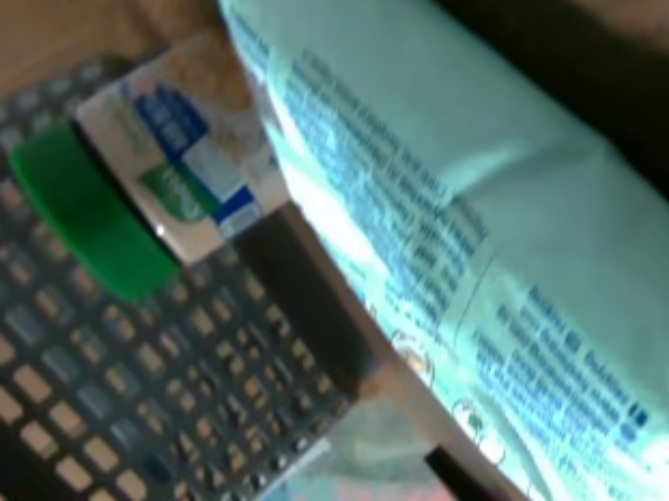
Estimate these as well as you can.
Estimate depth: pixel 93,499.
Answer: 55.6 cm, roughly.
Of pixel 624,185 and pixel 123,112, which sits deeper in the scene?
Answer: Pixel 123,112.
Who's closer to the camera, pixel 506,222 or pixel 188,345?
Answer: Looks like pixel 506,222.
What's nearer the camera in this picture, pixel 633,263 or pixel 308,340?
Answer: Closer: pixel 633,263
